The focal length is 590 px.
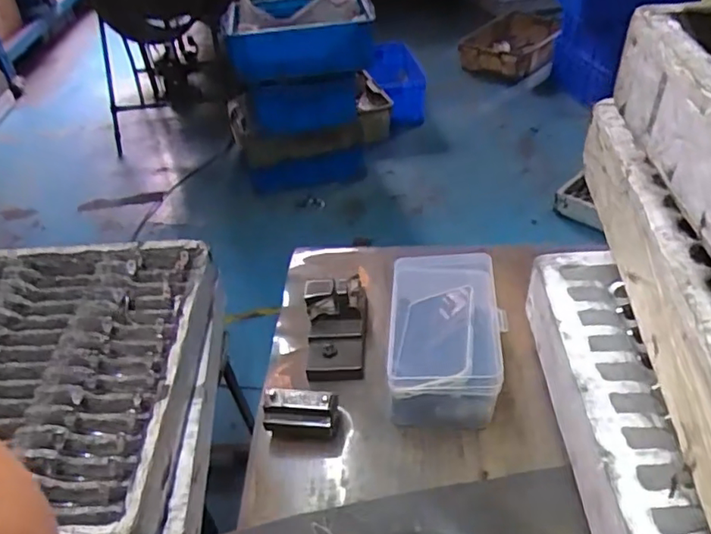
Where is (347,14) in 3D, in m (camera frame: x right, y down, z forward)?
(-0.027, -0.865, 2.009)

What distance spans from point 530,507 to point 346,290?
0.285m

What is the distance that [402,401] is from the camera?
2.008ft

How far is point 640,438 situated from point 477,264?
266mm

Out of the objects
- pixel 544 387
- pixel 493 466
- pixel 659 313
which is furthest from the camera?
pixel 544 387

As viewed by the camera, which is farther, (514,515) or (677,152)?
(514,515)

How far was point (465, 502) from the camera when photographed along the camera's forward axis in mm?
539

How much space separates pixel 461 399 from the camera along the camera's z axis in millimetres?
602

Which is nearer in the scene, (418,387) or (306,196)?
(418,387)

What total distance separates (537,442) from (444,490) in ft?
0.361

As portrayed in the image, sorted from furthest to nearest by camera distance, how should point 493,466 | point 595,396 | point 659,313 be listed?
point 493,466, point 595,396, point 659,313

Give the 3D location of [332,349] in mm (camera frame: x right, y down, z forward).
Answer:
(-26, 92, 658)

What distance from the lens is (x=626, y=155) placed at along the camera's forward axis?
0.544m

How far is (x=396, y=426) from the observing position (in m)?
0.608

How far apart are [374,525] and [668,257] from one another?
1.101 feet

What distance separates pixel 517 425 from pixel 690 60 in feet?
1.225

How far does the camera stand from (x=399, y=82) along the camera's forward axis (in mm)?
2556

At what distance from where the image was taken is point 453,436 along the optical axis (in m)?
0.598

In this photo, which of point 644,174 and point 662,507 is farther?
point 644,174

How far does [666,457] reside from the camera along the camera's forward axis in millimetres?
464

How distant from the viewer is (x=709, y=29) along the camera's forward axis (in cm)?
46.7

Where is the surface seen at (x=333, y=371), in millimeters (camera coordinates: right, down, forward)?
(-25, 116, 651)

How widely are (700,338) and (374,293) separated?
18.67 inches
